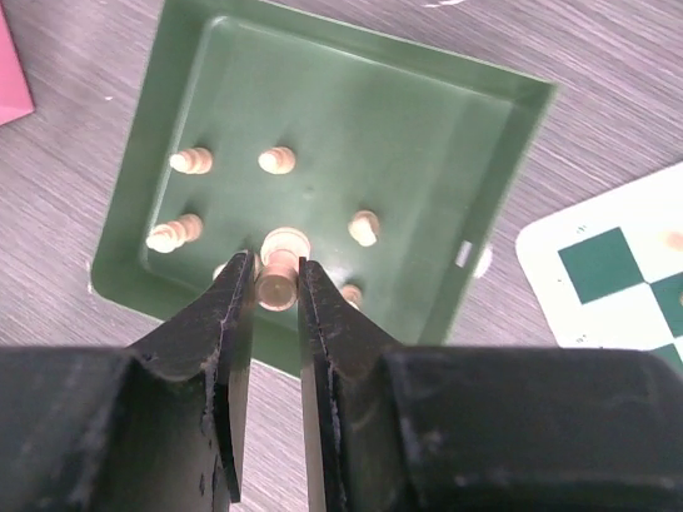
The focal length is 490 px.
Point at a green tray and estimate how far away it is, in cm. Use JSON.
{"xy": [412, 133], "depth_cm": 29.0}
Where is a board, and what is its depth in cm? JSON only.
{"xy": [601, 261], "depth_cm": 27.9}
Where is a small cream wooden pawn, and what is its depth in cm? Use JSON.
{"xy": [166, 237], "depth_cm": 27.2}
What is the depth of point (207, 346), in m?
0.081
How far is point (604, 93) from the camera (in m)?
0.270
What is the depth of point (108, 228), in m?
0.278
